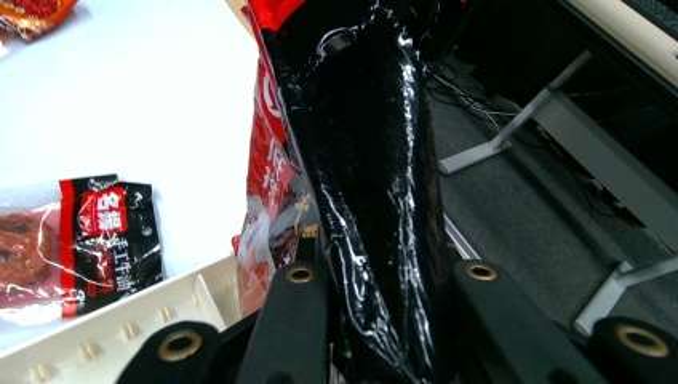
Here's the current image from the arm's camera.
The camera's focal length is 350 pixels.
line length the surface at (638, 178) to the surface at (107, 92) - 1.66 meters.
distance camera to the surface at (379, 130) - 0.08 meters.
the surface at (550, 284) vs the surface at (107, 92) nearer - The surface at (107, 92).
